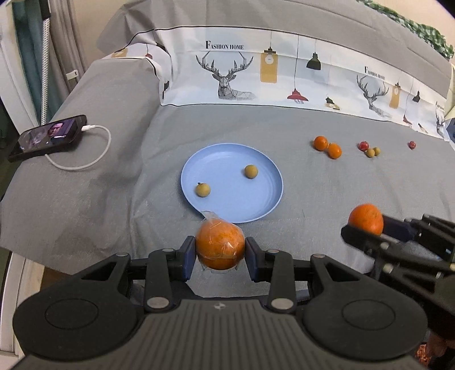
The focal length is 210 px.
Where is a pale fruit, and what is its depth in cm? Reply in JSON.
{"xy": [202, 189], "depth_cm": 39.2}
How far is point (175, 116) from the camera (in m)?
0.565
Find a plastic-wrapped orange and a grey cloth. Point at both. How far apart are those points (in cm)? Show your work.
Plastic-wrapped orange: at (220, 240), depth ~ 13.1 cm
Grey cloth: at (64, 220), depth ~ 20.6 cm
Difference across the image ~ 19.3 cm
Depth difference = 20.6 - 13.1 = 7.5 cm
Straight-line distance = sqrt(difference across the image**2 + depth difference**2) = sqrt(19.3**2 + 7.5**2) = 20.7 cm
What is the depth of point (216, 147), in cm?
45.8
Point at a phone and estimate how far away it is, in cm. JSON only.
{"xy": [60, 135], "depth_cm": 24.9}
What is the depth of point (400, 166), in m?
0.486
